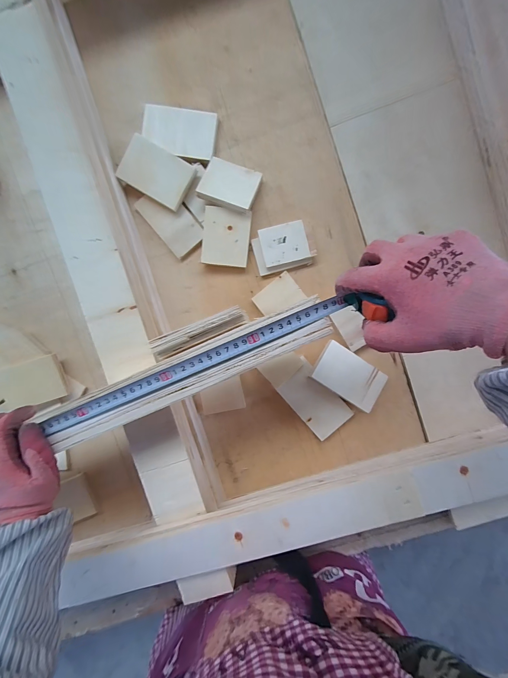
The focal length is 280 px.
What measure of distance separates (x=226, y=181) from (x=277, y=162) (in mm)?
94

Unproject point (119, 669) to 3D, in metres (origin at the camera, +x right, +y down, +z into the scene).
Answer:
(-0.644, 1.575, 1.345)

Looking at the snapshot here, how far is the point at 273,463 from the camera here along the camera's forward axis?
1.568 feet

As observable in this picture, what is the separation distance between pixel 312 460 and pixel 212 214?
0.432m

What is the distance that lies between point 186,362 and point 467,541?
1.554 meters

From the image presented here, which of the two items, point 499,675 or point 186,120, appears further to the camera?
point 499,675

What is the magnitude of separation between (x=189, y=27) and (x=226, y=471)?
73.7cm

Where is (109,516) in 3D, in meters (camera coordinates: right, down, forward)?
(-0.264, 0.325, 0.516)

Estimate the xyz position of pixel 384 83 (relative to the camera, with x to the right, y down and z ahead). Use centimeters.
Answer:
(20.1, -39.4, 43.4)

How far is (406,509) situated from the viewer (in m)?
0.341

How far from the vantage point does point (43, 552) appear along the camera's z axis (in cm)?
27.3

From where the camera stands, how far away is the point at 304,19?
1.425ft

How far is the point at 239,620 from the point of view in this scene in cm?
32.1

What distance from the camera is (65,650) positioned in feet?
4.626

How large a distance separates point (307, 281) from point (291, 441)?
26.9cm

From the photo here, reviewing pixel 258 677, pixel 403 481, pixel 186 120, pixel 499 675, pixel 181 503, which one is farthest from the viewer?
pixel 499 675

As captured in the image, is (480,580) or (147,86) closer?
(147,86)

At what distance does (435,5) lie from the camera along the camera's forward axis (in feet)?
1.341

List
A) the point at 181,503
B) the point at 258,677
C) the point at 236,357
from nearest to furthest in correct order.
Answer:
the point at 258,677, the point at 236,357, the point at 181,503

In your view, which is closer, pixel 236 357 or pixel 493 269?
pixel 493 269

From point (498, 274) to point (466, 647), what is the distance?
5.877 ft

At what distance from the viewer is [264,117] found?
454 mm

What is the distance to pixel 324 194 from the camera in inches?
17.75
